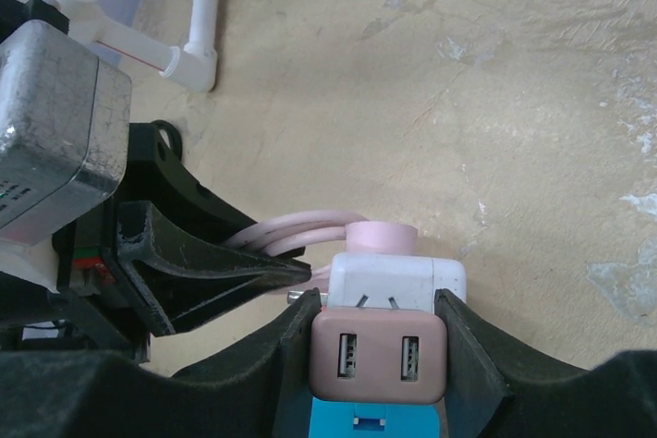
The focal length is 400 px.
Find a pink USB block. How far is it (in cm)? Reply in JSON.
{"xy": [378, 359], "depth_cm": 11.0}
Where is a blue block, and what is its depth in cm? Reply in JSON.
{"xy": [410, 419], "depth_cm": 17.5}
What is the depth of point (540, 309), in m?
0.20
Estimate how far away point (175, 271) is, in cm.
15.5
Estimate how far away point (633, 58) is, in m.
0.19
